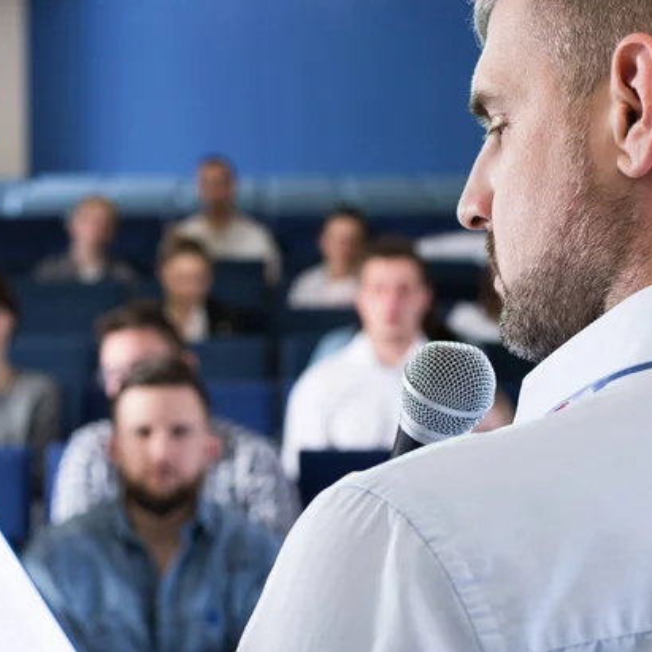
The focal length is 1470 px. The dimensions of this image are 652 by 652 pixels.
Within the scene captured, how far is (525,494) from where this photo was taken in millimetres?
694

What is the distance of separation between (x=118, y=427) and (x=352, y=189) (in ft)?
36.5

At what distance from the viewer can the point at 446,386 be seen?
1156 mm

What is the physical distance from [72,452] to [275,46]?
11.6m

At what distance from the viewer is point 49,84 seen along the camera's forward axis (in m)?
15.0

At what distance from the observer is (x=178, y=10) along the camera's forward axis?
15091 millimetres

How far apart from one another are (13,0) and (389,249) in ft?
34.6

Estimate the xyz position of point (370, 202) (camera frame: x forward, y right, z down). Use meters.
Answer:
(14.21, 0.43, -1.20)

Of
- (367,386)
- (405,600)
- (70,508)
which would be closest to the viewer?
(405,600)

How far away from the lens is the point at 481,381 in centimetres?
118

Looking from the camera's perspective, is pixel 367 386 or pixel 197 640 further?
pixel 367 386

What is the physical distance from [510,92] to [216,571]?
100 inches

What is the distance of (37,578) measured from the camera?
328cm

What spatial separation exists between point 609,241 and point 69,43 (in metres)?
14.7

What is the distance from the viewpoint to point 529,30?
2.95 feet

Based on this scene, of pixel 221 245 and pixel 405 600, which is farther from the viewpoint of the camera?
pixel 221 245

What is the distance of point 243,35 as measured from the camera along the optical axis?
1517 cm

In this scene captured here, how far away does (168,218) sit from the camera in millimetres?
11336

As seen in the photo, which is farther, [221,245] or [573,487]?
[221,245]

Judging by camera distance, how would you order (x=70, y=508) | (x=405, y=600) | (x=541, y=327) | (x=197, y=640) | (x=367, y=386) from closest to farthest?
(x=405, y=600), (x=541, y=327), (x=197, y=640), (x=70, y=508), (x=367, y=386)

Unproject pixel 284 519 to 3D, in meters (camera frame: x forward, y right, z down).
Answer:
(4.04, -0.11, 0.53)

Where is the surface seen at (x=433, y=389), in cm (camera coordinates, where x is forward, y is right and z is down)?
(115, 8, 5)

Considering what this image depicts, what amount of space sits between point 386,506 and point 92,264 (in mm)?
8096
